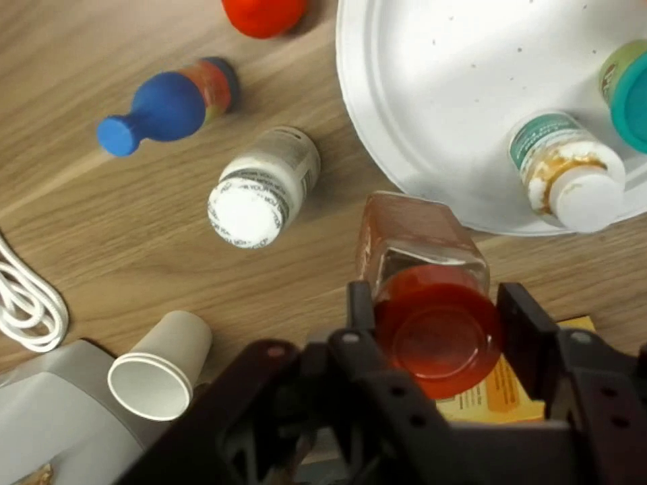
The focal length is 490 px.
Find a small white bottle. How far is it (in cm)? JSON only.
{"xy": [267, 180], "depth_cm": 24.7}
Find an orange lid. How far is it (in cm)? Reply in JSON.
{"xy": [439, 318], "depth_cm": 15.3}
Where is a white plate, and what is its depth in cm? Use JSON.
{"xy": [456, 65], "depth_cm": 27.7}
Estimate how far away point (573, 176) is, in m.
0.208
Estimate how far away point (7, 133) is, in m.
0.346
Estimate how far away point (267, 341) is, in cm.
12.0
